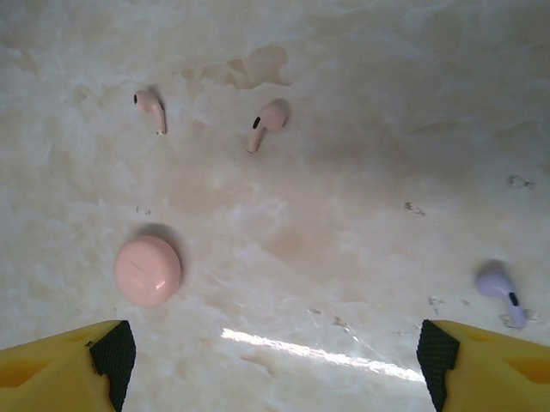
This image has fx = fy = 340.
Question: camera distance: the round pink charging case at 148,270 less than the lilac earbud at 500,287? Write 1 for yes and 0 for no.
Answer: 0

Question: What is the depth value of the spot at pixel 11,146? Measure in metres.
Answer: Approximately 0.286 m

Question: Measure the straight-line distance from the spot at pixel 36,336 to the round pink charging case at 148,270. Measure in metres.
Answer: Approximately 0.148 m

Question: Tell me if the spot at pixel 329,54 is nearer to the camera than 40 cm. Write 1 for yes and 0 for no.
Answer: 1

